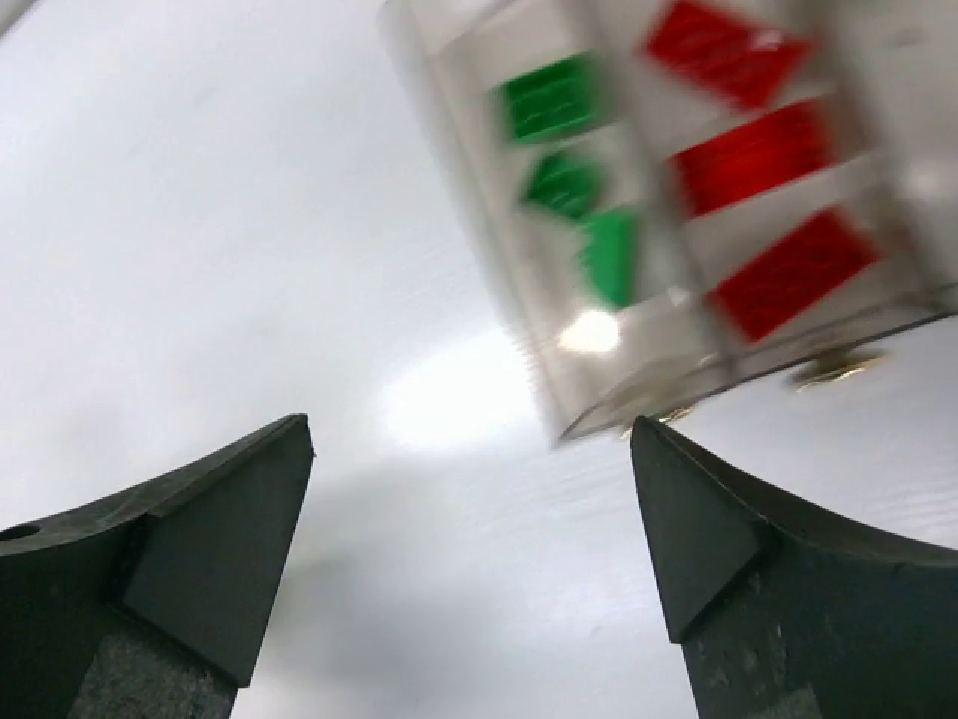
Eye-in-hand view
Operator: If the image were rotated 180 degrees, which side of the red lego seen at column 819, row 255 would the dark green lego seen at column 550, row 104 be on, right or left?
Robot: right
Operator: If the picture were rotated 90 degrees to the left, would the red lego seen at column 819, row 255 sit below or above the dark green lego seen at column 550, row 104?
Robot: above
